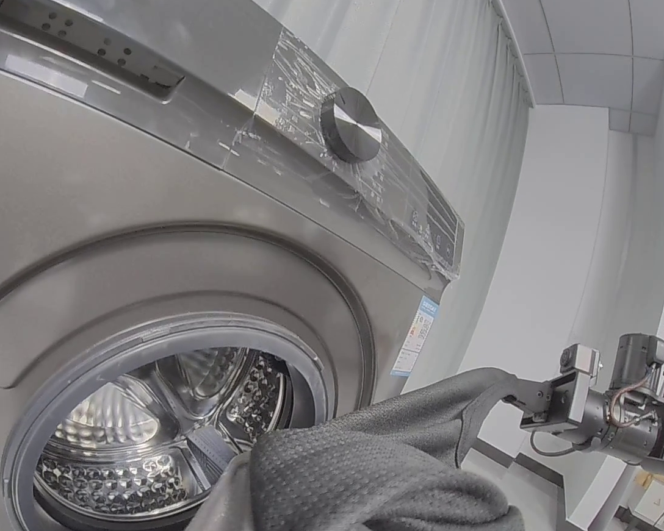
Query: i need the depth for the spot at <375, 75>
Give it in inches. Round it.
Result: 40 inches.
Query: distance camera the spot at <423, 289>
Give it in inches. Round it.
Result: 16 inches.
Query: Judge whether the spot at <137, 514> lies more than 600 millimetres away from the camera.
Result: No.
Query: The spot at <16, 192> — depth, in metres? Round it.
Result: 0.11 metres.
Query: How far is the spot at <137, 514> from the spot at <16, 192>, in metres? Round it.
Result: 0.41 metres.
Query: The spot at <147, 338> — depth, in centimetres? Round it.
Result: 17 centimetres.
